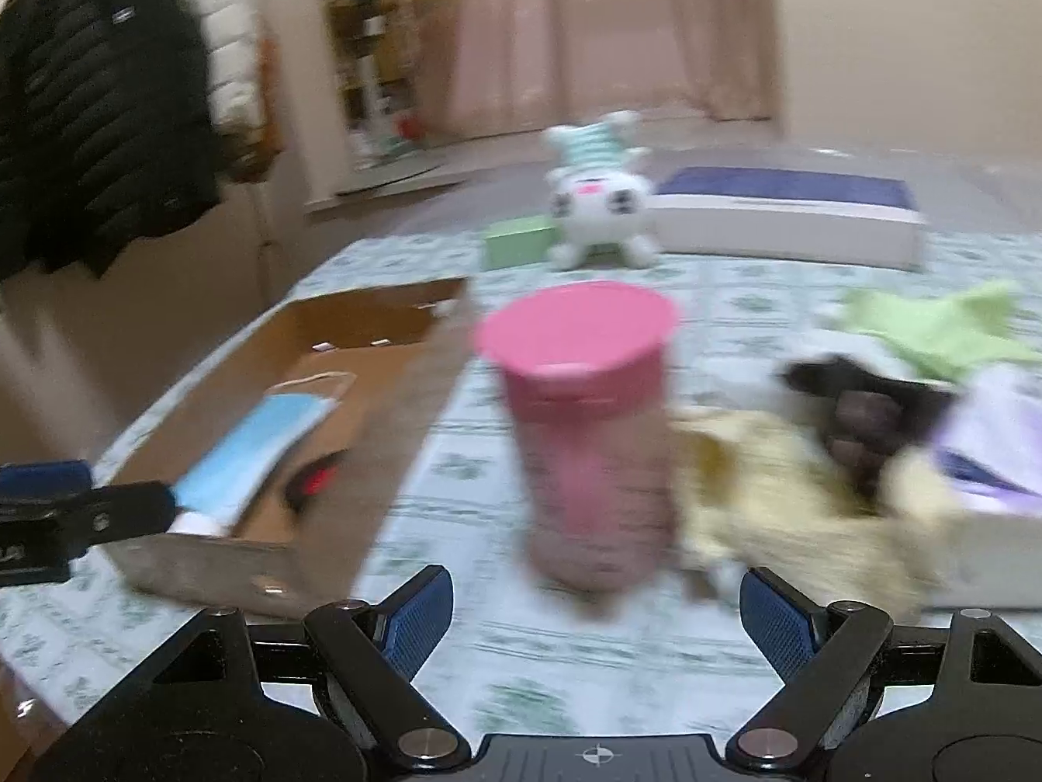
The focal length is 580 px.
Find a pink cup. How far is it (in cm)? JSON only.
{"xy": [579, 353], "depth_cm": 23.1}
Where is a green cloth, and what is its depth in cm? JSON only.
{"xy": [953, 335], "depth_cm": 28.2}
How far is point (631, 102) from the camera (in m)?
1.978
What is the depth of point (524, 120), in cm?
209.4
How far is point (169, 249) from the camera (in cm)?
124.1
